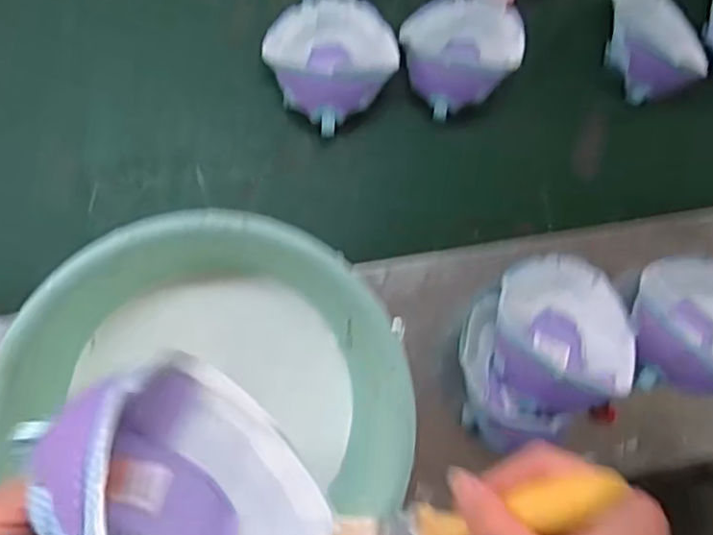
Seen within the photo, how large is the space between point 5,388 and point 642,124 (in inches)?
26.94

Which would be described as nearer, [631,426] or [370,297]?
[370,297]

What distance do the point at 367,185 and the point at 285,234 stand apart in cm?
17.6

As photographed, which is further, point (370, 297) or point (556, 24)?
point (556, 24)

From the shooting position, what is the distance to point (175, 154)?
0.635m

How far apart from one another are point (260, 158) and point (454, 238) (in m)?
0.216

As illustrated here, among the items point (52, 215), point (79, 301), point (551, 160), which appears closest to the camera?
point (79, 301)

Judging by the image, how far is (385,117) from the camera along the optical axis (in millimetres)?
664

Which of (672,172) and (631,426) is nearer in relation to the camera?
(631,426)

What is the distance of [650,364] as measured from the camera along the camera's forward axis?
647 millimetres

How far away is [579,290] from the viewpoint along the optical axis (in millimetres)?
660

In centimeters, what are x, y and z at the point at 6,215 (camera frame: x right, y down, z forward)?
(-33.4, -5.0, 60.9)

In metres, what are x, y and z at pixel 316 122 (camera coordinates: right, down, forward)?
(-0.040, -0.144, 0.628)

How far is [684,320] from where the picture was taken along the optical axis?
2.105ft

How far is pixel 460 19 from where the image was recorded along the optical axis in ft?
2.234

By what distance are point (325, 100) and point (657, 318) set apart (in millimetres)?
389

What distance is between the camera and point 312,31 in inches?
25.73

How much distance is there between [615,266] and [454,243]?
162 millimetres

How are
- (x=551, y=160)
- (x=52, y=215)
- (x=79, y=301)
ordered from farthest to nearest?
(x=551, y=160) > (x=52, y=215) > (x=79, y=301)

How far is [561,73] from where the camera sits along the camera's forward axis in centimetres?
68.3

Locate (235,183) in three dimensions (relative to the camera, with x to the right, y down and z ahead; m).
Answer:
(-0.121, -0.084, 0.638)

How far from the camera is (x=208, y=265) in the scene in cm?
57.0

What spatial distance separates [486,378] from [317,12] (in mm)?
408
